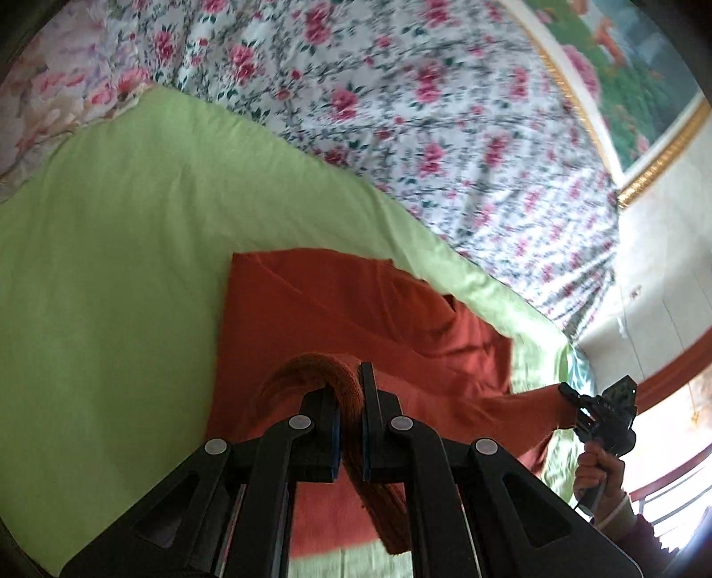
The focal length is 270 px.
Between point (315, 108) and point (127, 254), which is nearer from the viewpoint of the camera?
point (127, 254)

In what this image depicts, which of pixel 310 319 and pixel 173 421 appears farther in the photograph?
pixel 310 319

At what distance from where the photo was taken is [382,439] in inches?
2.86

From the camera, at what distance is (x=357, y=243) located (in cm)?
30.7

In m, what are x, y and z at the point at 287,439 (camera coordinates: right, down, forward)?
(-0.018, 0.040, 0.067)

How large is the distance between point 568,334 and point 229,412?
1.074 meters

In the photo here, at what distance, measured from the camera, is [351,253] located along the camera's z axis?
0.300 metres

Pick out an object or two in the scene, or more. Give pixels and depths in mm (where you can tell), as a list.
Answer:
- green sheet (111, 266)
- orange sweater (356, 311): 284 mm

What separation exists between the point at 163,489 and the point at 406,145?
1.264ft

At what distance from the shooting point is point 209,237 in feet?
0.692

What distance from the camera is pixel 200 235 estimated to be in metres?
0.207

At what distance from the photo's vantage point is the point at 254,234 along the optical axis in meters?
0.239

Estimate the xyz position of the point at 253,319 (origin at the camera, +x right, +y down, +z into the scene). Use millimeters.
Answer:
(-78, 18, 208)

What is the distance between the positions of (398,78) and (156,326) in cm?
32.9

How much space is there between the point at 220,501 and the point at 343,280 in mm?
248

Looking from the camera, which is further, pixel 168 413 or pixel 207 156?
pixel 207 156

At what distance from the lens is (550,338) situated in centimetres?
68.0

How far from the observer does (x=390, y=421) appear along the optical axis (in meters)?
0.076
